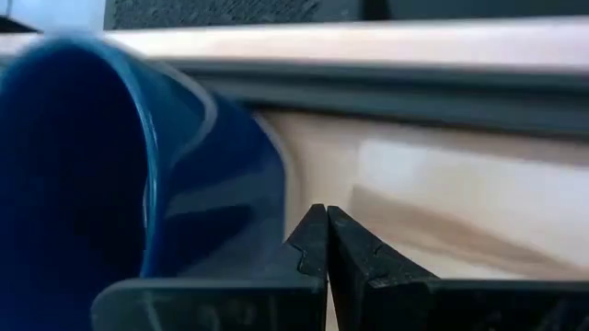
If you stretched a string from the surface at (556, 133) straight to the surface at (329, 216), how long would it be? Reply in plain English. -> Estimated: 8.9 centimetres.
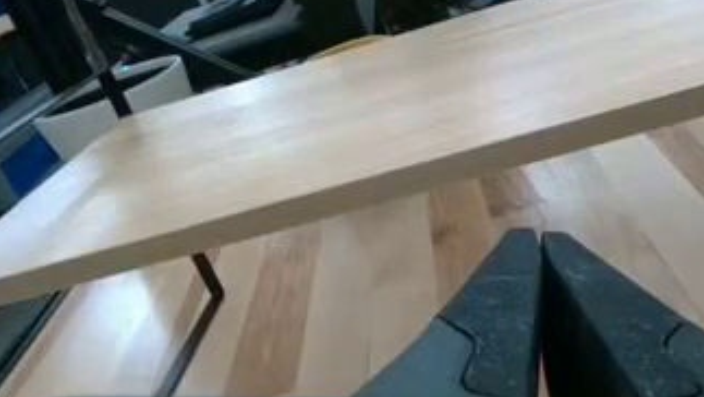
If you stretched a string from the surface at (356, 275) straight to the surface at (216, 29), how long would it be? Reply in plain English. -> Estimated: 104.9 centimetres.
